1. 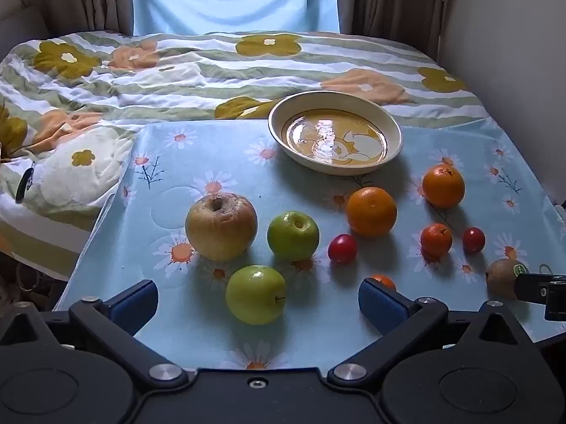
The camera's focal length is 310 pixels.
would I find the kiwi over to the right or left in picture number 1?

right

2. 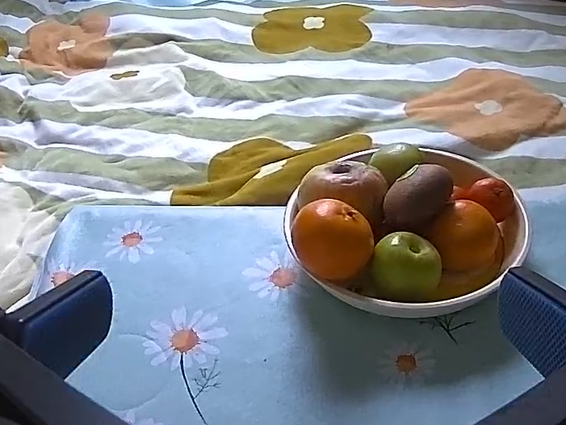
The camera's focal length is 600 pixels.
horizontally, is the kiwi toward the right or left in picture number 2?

right

